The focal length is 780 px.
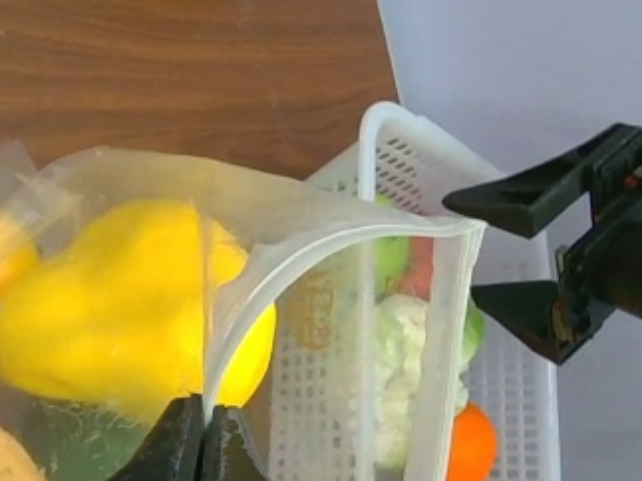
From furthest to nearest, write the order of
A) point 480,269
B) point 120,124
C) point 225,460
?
point 480,269 > point 120,124 > point 225,460

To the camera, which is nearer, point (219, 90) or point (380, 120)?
point (380, 120)

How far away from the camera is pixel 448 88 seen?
76.1 centimetres

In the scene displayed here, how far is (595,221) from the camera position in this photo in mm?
511

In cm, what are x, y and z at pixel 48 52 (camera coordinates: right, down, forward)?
(-15.0, -10.3, 42.0)

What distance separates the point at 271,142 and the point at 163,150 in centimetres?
10.7

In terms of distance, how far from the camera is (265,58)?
0.574 m

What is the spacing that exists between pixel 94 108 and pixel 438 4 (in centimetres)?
42.5

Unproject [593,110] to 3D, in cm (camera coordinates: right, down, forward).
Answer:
(22.9, -10.9, 68.7)

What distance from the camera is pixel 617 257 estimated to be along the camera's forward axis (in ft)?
1.622

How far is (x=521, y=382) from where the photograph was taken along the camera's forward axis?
2.060 ft

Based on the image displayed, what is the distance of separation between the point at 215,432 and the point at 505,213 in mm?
400

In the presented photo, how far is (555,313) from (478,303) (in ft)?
0.253

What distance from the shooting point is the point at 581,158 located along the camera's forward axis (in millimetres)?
507

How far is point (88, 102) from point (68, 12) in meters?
0.052

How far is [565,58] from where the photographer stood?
696 mm

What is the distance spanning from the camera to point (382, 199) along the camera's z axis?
584mm

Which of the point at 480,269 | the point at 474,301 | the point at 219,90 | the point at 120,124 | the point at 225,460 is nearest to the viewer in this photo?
the point at 225,460

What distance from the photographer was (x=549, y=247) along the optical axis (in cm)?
66.1

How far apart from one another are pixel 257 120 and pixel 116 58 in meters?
0.125

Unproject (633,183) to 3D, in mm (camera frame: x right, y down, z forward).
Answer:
(198, -35, 516)

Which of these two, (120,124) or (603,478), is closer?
(120,124)

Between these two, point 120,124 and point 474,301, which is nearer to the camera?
point 120,124
